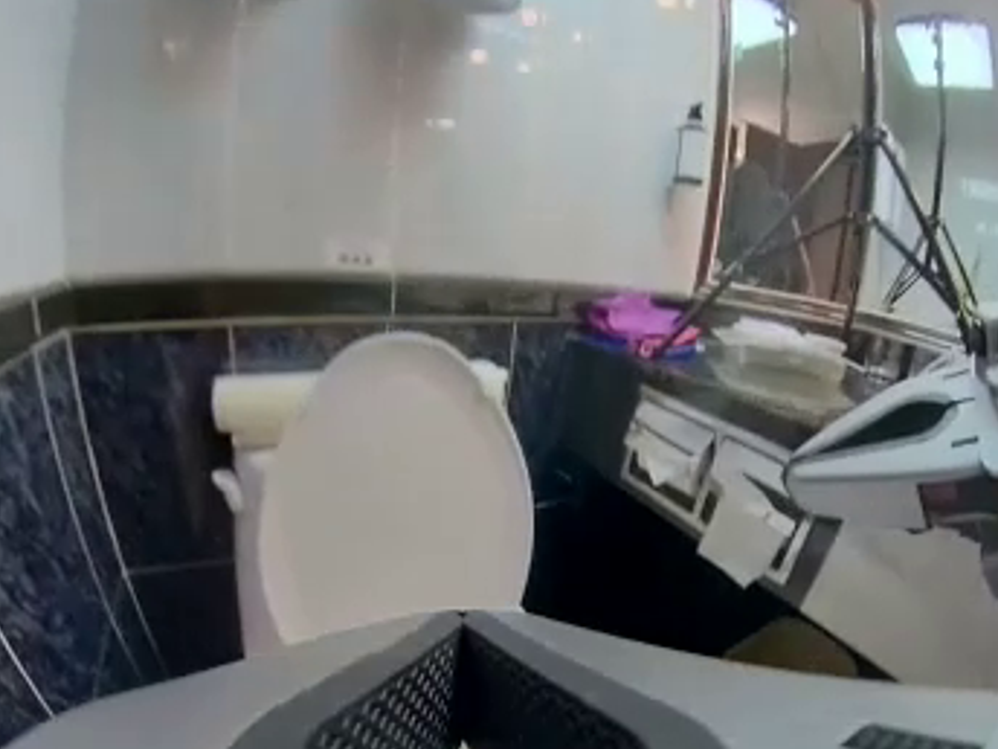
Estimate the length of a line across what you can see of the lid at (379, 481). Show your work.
Actual span: about 31.9 cm
Endpoints: (264, 499), (522, 460)
Span in the image = sqrt((522 - 264)^2 + (499 - 460)^2) = 261 px
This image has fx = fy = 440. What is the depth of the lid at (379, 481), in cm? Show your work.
Distance from the camera = focal length * actual span / span in the image = 440 * 31.9 / 261 = 53.8 cm
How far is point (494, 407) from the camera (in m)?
0.545
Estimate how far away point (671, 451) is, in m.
0.623
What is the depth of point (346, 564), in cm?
49.3
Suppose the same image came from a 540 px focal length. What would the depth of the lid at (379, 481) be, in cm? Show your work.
Distance from the camera = focal length * actual span / span in the image = 540 * 31.9 / 261 = 66.0 cm
